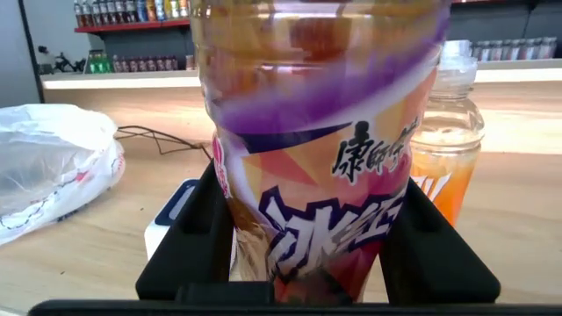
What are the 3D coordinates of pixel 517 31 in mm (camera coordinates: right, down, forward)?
(1368, -734, 1631)

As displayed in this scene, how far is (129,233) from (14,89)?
55.4 cm

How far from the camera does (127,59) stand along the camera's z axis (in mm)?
2092

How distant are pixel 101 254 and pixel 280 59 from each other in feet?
1.353

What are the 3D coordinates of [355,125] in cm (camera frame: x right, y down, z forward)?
(1.7, -0.7, 6.4)

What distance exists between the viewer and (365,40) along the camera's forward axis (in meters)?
0.056

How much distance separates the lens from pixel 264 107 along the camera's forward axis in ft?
0.206

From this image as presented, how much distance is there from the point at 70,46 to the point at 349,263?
3.202 meters

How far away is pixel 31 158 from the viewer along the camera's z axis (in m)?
0.561

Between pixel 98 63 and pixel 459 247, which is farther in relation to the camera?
pixel 98 63

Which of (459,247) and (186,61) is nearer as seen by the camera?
(459,247)

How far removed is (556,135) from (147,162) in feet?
2.637

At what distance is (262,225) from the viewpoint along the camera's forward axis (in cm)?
8.1

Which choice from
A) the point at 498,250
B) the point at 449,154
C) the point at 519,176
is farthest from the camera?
the point at 519,176

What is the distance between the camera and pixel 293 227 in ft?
0.255

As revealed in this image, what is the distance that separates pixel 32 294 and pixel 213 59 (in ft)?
1.317

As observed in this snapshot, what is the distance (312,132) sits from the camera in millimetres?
64

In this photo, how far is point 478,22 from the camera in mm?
1654

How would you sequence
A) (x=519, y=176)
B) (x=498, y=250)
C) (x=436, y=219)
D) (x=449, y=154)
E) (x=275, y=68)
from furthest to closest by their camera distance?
(x=519, y=176) → (x=498, y=250) → (x=449, y=154) → (x=436, y=219) → (x=275, y=68)

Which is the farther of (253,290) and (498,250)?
(498,250)

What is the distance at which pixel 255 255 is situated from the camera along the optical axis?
9.3 centimetres

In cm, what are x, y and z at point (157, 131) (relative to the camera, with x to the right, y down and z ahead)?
(-32.5, -7.3, 76.4)

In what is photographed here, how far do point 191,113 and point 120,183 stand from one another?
0.807 ft
